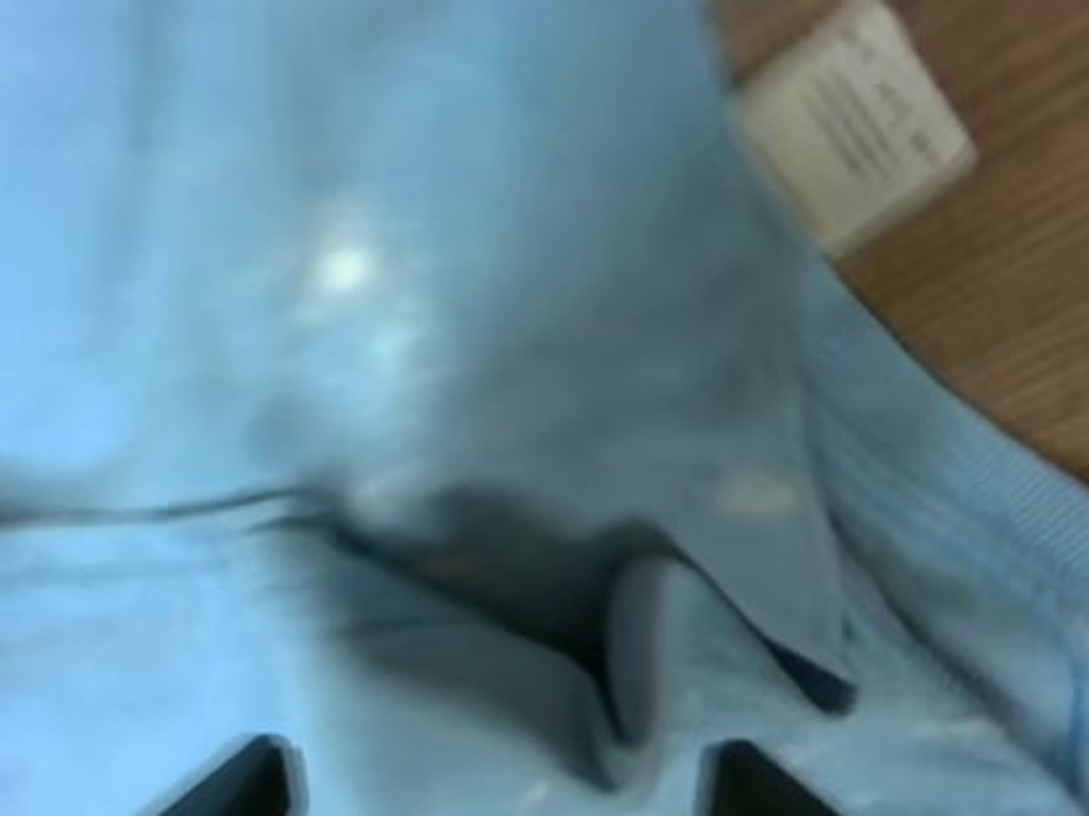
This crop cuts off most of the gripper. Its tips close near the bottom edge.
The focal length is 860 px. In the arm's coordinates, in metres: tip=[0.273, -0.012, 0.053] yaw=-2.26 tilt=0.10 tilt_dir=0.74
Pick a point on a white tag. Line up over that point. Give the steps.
White tag: pixel (853, 127)
Going straight down, the gripper lands at: (533, 534)
Offset right in the picture ~ 0.045 m
Offset up in the picture ~ 0.067 m
Picture right, in the arm's axes = (cos(yaw), sin(yaw)) = (cos(-2.26), sin(-2.26)) = (-0.636, -0.772)
Picture up, in the arm's axes = (-sin(yaw), cos(yaw)) = (0.772, -0.636)
Move = offset right * picture right + offset up * picture up = 0.045 * (-0.636, -0.772) + 0.067 * (0.772, -0.636) = (0.023, -0.077) m
Target = tip + move = (0.273, -0.012) + (0.023, -0.077) = (0.296, -0.089) m
Length of the move = sqrt(0.023**2 + (-0.077)**2) = 0.080 m
Already lined up (within 0.02 m)? 0.080 >= 0.02, so no
